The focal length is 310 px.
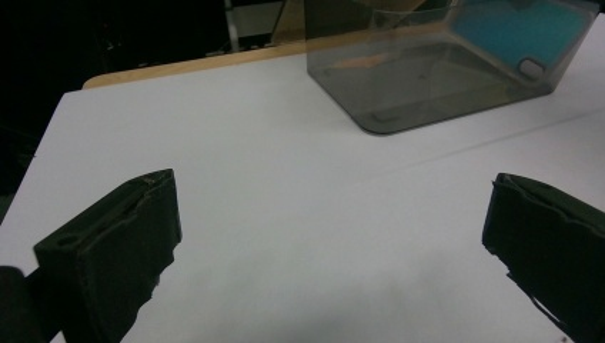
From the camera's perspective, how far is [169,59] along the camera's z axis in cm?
160.2

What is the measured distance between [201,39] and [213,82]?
55.12 inches

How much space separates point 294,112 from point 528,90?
0.747 ft

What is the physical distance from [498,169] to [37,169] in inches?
14.35

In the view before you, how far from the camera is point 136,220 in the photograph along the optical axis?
2.63 inches

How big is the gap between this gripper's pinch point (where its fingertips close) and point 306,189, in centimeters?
11.0

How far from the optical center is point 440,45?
228 millimetres

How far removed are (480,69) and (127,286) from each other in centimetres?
28.9

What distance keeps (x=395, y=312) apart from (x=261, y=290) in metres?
0.070

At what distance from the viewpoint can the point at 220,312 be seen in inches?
6.24

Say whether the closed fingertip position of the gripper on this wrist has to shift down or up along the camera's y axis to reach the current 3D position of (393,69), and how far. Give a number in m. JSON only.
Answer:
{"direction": "up", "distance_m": 0.084}

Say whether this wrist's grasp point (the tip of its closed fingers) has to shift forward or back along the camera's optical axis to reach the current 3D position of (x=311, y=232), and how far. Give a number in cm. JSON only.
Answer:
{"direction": "forward", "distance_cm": 8.1}

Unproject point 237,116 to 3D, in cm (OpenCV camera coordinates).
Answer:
(-6.3, -5.4, 30.2)

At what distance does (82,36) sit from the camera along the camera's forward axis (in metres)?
1.191

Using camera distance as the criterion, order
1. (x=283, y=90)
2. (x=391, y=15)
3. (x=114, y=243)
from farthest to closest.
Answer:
(x=283, y=90) > (x=391, y=15) > (x=114, y=243)

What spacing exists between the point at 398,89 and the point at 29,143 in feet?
4.716

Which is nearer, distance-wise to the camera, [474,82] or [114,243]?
[114,243]

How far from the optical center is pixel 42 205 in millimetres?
221

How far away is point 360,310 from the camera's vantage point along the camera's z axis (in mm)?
156

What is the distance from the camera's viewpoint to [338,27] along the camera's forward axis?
0.263 meters

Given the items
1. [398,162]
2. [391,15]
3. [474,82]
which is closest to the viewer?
[391,15]

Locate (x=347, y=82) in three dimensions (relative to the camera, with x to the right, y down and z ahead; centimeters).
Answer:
(4.0, -8.0, 27.5)

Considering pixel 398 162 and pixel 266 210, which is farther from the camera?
pixel 398 162

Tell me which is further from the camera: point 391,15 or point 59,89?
point 59,89

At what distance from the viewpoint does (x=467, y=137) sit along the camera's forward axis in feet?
0.862

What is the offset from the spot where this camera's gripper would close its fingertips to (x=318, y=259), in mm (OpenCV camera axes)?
(0, 43, 66)

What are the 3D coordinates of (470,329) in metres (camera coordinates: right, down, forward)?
(0.080, 0.075, 0.148)
